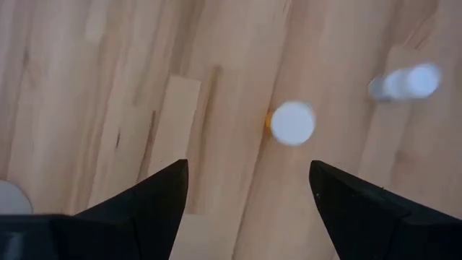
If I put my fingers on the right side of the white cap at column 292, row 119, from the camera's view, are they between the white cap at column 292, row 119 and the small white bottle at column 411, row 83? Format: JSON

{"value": "yes"}

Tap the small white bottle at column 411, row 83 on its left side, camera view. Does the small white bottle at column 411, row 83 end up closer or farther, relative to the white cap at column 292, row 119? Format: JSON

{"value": "farther"}

